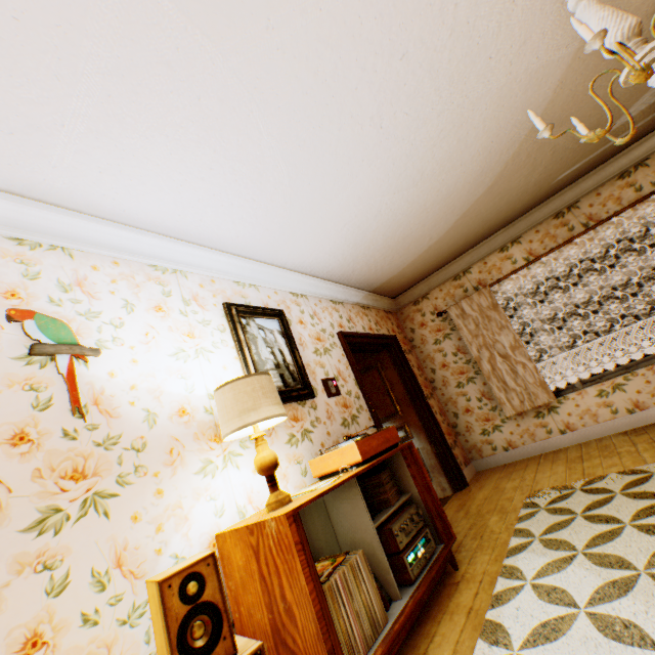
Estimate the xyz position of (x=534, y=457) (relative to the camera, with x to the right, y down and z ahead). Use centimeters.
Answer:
(295, 186, 466)

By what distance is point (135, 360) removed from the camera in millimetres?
2129

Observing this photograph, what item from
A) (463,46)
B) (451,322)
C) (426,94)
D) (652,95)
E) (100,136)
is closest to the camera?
(100,136)

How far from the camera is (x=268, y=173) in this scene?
8.30ft

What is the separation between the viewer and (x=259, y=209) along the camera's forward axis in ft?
9.29

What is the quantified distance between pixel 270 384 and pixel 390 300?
4244 mm

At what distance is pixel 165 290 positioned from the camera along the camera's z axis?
102 inches

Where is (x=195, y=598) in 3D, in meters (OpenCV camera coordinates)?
(-0.56, 1.14, 1.38)

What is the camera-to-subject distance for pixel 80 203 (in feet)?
7.14

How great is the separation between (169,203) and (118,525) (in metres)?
2.08

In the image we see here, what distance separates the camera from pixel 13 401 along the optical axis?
159 cm

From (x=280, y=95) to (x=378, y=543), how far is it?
2.90m

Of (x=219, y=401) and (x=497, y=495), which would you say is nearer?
(x=219, y=401)

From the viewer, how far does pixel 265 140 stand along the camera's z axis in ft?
7.45

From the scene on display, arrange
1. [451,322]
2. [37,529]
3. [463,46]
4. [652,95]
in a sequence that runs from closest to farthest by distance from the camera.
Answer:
1. [37,529]
2. [463,46]
3. [652,95]
4. [451,322]

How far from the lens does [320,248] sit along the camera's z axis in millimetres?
3727

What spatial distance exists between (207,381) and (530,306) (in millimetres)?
4792

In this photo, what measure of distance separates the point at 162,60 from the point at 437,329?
5.11 meters

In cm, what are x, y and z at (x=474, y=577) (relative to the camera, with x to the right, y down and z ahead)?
(105, 178, 233)

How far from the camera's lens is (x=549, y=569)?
201 centimetres

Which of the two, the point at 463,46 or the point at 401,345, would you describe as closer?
the point at 463,46

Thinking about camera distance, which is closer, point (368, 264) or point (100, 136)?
point (100, 136)

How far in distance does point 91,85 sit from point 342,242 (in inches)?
99.9
